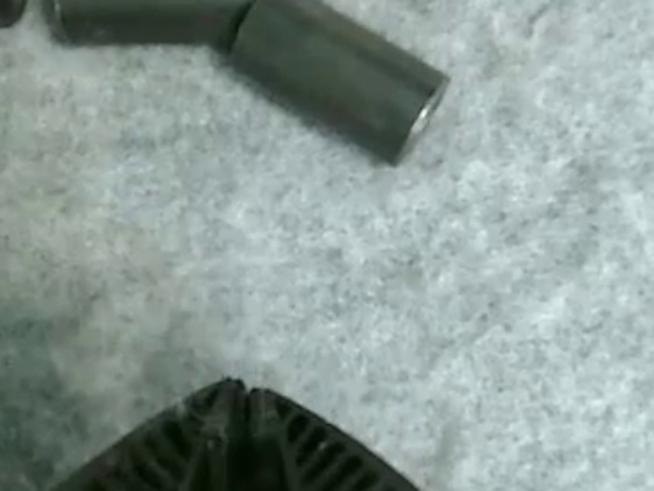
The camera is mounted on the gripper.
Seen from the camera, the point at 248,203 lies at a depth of 14 centimeters.
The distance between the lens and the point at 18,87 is 14 centimeters.
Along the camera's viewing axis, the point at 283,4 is 13 centimeters out.
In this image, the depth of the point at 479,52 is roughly 14 centimeters.
